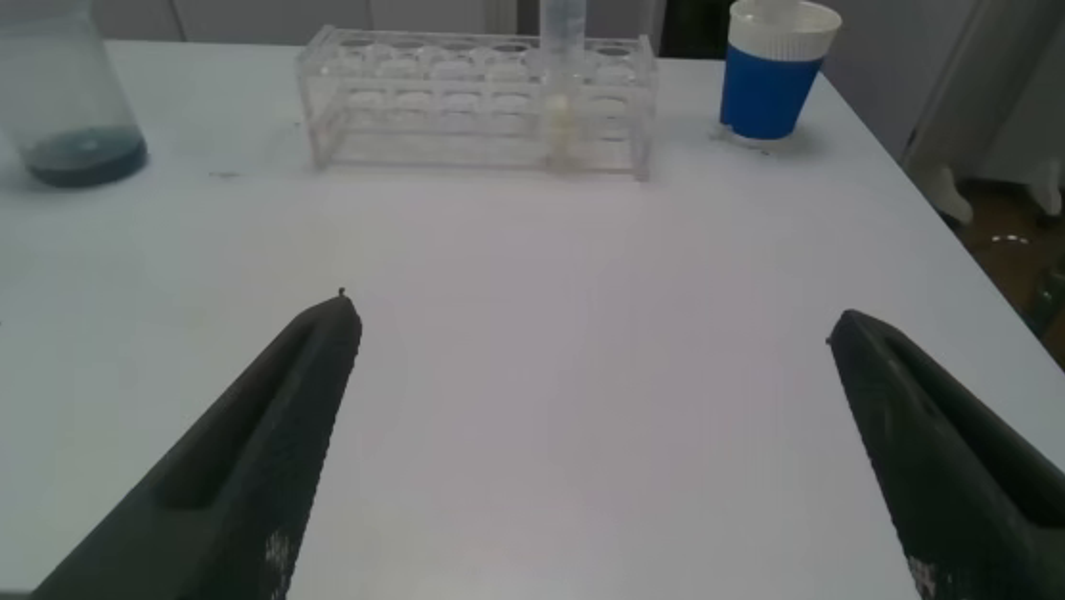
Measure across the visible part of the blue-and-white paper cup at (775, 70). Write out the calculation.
True size ≈ 6.2 cm
Edges: (727, 65), (814, 74)
Size in pixels = sqrt((814 - 727)^2 + (74 - 65)^2) = 87 px
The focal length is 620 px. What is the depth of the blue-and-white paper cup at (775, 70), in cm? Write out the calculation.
Distance from the camera = focal length * true size / size in pixels = 620 * 6.2 / 87 = 44.2 cm
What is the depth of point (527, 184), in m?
0.431
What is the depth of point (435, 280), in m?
0.354
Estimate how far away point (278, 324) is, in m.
0.325
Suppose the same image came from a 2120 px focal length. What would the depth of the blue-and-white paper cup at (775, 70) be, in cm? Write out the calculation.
Distance from the camera = focal length * true size / size in pixels = 2120 * 6.2 / 87 = 151.1 cm
